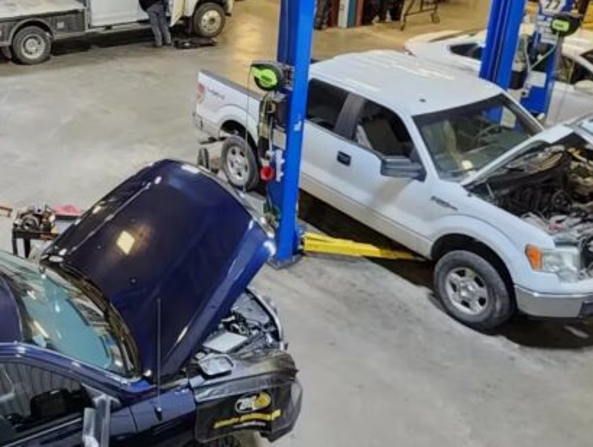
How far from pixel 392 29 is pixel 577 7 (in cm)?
380

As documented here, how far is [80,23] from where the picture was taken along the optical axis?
12.2 metres

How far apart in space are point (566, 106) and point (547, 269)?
171 inches

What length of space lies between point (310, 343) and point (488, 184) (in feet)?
6.11

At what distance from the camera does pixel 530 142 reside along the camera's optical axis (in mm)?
5485

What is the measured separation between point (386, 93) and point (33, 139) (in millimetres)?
4802

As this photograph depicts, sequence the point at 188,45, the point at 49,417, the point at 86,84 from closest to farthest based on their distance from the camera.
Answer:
the point at 49,417, the point at 86,84, the point at 188,45

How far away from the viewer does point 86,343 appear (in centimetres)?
355

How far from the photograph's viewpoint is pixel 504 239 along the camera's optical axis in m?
5.42

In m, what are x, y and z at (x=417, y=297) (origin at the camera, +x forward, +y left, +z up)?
(6.25, -1.03, -0.62)

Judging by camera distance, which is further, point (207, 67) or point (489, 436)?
point (207, 67)

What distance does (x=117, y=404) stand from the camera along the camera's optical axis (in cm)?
334

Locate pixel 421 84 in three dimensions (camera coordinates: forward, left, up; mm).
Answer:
(6330, -1098, 1222)

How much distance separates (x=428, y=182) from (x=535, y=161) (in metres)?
0.99

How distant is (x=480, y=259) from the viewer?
18.5 ft

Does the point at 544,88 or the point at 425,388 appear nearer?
the point at 425,388

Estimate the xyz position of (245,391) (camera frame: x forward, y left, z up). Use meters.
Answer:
(3.66, 0.25, -0.82)

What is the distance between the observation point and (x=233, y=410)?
12.0 ft

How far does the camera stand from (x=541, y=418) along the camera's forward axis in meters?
5.02

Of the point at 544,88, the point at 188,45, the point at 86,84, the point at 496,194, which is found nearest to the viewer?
the point at 496,194

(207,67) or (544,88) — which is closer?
(544,88)

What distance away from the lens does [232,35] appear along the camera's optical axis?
14.1 metres

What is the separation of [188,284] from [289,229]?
2.68 m
